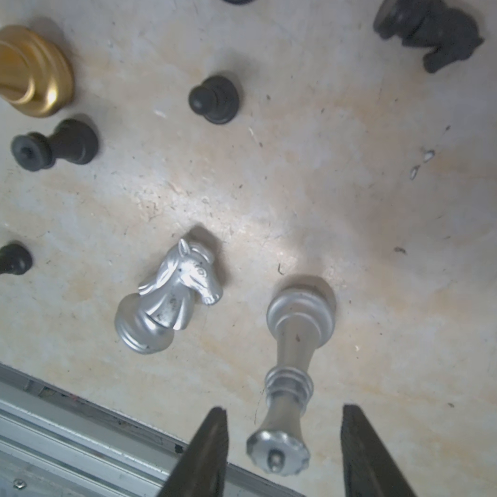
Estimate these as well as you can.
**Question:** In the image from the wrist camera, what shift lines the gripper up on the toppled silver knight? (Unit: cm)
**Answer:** Translate 5.0 cm to the left and 0.3 cm up.

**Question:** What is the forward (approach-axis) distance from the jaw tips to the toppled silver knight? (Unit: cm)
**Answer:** It's 4.8 cm.

